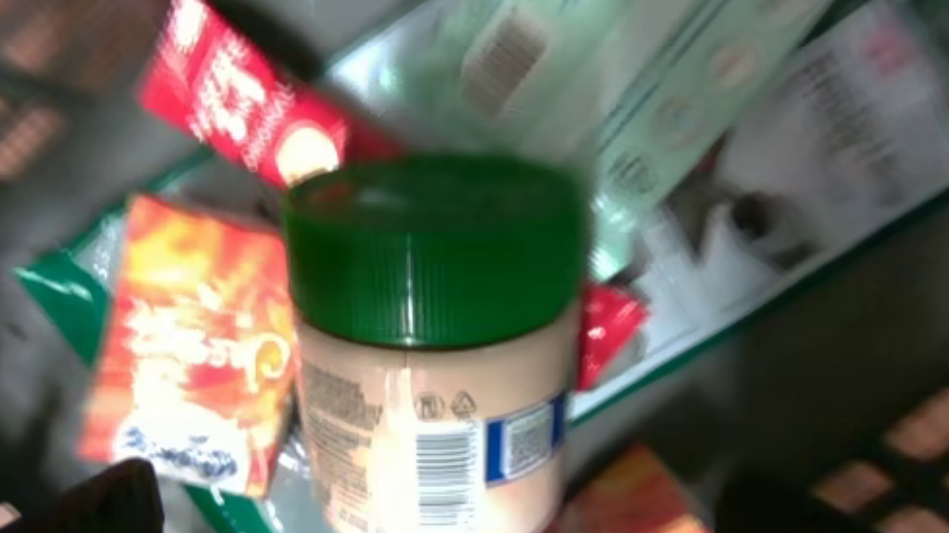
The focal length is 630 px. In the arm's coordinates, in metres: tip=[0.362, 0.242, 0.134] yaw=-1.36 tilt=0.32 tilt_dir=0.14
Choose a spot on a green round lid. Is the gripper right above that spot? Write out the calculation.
Green round lid: pixel (436, 239)
Going straight down, the gripper lands at: (425, 410)
Gap right in the picture: about 0.001 m
Gap up in the picture: about 0.035 m
Picture right, in the arm's axes = (cos(yaw), sin(yaw)) = (cos(-1.36), sin(-1.36)) = (0.209, -0.978)
Picture up, in the arm's axes = (-sin(yaw), cos(yaw)) = (0.978, 0.209)
Move = gap right * picture right + gap up * picture up = 0.001 * (0.209, -0.978) + 0.035 * (0.978, 0.209) = (0.034, 0.006) m
Goal = tip + move = (0.362, 0.242) + (0.034, 0.006) = (0.396, 0.248) m
Length of the move = sqrt(0.034^2 + 0.006^2) = 0.035 m
Lined up (within 0.02 m)? 0.035 >= 0.02, so no
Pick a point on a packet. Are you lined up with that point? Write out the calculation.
Packet: pixel (190, 400)
Going straight down, the gripper lands at: (425, 410)
Gap right in the picture: about -0.060 m
Gap up in the picture: about -0.010 m
Picture right, in the arm's axes = (cos(yaw), sin(yaw)) = (cos(-1.36), sin(-1.36)) = (0.209, -0.978)
Picture up, in the arm's axes = (-sin(yaw), cos(yaw)) = (0.978, 0.209)
Move = gap right * picture right + gap up * picture up = -0.060 * (0.209, -0.978) + (-0.010) * (0.978, 0.209) = (-0.022, 0.057) m
Goal = tip + move = (0.362, 0.242) + (-0.022, 0.057) = (0.340, 0.299) m
Length of the move = sqrt((-0.022)^2 + 0.057^2) = 0.061 m
Lined up (within 0.02 m)? 0.061 >= 0.02, so no
